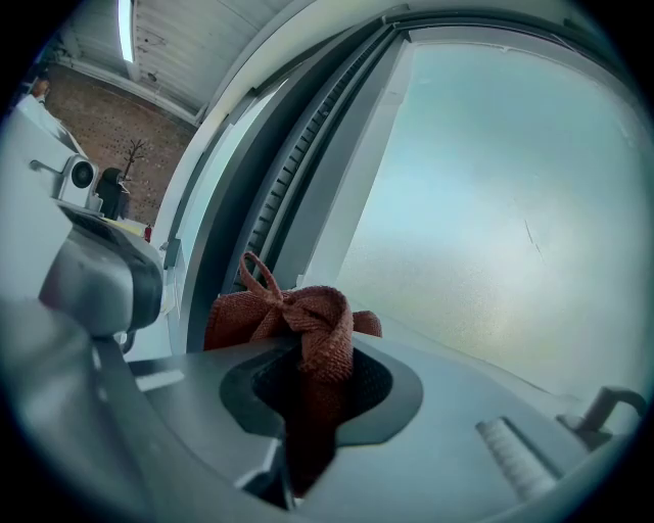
1. Point (310, 256) closer than 280 millimetres to the lens? Reply YES or NO.
YES
2. How far away from the viewer does point (365, 282) sit? I need it in millimeters.
160
3. What's the camera's distance to point (282, 236)? I need it in millimeters.
165
4. Depth reading at point (202, 239)? I need it in millimeters.
157
5. Give me the depth of point (229, 274). I need it in millimeters.
153
6. Would you say point (293, 245) lies more than 110 millimetres from where the camera is? Reply YES or NO.
YES
